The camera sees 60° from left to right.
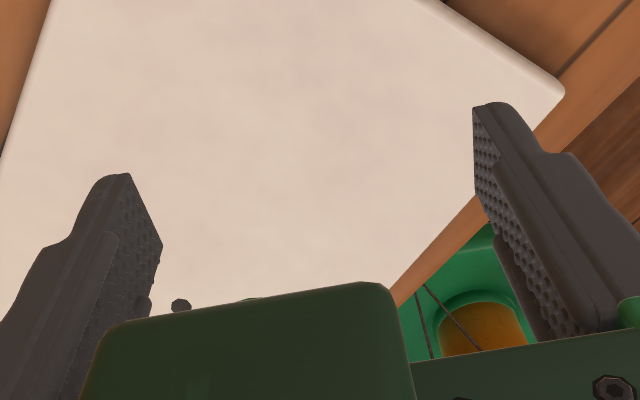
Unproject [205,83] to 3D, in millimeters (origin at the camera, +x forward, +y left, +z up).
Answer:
(315, 66, 67)

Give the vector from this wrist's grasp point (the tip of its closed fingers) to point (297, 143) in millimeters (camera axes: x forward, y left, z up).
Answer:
(182, 10, 29)

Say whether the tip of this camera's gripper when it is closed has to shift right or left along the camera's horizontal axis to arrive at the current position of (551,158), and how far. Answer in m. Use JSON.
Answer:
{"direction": "right", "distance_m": 0.054}

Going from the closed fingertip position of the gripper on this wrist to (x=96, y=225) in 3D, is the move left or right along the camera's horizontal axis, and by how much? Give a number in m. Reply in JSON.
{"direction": "left", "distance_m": 0.051}

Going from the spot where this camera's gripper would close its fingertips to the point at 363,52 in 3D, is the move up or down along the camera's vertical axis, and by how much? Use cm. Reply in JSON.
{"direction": "up", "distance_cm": 7.7}

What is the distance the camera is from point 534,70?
1.056 ft

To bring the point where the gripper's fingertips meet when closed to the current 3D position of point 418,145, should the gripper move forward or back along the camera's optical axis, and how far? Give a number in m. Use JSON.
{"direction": "forward", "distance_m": 0.187}

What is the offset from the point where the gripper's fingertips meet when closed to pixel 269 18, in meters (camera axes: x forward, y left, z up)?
(0.137, 0.023, 0.092)

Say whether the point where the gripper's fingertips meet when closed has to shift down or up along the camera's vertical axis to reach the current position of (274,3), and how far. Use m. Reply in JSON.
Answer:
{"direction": "up", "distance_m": 0.098}

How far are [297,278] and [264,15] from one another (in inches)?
7.58

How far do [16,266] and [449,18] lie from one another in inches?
13.03

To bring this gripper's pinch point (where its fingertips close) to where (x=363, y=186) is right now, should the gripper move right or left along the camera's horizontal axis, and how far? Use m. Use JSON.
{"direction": "right", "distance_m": 0.032}

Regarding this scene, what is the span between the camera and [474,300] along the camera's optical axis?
3.632ft

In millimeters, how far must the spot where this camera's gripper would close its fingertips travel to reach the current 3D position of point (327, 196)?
206

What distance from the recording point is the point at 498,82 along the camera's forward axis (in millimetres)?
323

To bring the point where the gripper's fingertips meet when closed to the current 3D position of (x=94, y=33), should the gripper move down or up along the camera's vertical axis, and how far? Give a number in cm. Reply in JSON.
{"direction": "up", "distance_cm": 8.4}

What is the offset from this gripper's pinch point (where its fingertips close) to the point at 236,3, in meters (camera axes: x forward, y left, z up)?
(0.132, 0.040, 0.098)

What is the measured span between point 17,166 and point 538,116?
1.059 ft

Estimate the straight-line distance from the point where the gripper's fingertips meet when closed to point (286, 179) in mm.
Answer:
198

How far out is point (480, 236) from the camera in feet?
3.532
